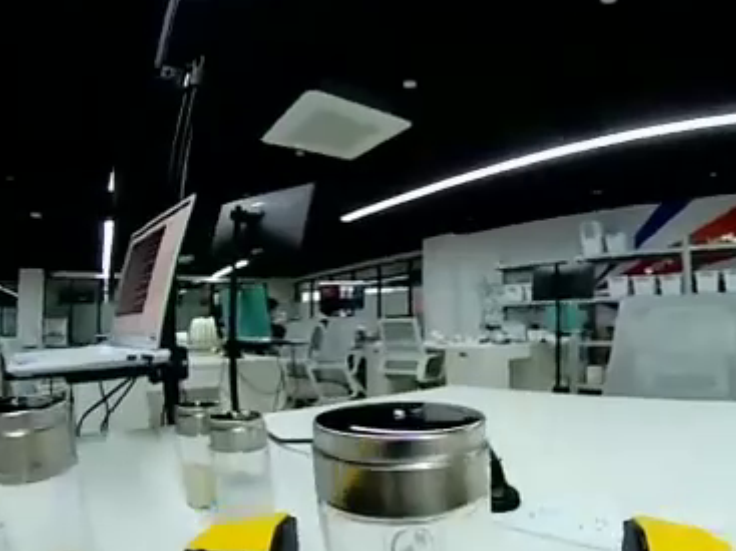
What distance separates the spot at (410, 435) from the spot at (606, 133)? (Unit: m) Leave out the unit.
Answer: 3.84
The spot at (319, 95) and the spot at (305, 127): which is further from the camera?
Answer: spot at (305, 127)
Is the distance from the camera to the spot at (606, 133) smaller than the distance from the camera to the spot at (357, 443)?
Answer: No
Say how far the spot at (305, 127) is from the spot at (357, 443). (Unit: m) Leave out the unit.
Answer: 3.52
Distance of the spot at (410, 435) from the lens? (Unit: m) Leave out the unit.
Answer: 0.10
